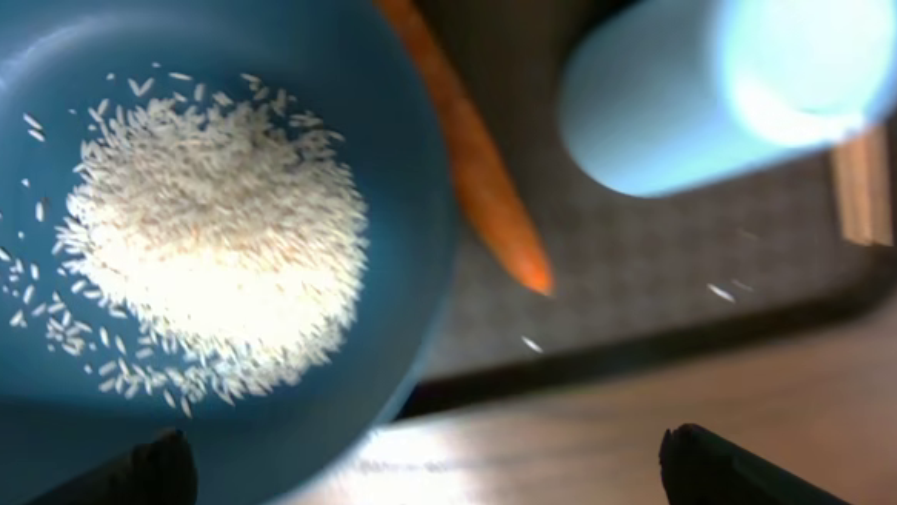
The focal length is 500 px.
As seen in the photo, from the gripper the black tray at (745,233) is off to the right.
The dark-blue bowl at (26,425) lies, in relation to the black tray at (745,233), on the left side of it in the image.
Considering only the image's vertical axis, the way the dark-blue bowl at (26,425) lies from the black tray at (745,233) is down.
